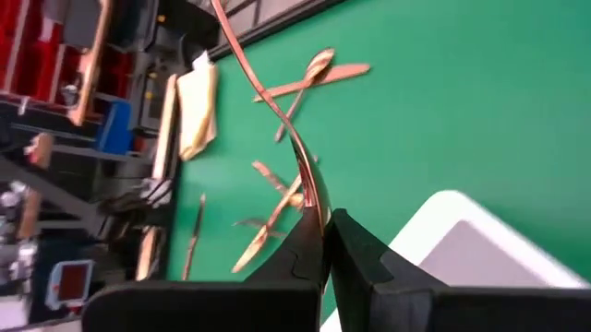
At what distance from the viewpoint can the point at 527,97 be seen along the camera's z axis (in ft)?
0.82

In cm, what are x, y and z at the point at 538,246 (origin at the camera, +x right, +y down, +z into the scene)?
(18.8, 6.2, 23.0)

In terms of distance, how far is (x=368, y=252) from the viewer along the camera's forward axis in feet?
0.23

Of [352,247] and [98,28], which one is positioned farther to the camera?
[98,28]

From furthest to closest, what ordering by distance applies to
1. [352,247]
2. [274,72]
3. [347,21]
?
[274,72] → [347,21] → [352,247]

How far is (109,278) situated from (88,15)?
7.411 feet

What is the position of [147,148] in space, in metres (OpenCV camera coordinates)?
(-1.394, -0.173, 2.773)

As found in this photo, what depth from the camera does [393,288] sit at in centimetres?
5.5

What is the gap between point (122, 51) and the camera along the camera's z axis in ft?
10.14

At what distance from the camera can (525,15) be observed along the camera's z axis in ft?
0.85

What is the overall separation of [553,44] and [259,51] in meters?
0.43

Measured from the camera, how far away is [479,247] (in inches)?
9.99

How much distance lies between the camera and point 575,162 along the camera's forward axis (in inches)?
8.77

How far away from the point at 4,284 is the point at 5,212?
515 millimetres

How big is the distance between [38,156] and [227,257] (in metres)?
2.36

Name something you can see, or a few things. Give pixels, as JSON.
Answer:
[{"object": "thin copper utensil", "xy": [270, 98]}]

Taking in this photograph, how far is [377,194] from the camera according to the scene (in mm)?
336

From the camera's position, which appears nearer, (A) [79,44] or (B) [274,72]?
(B) [274,72]
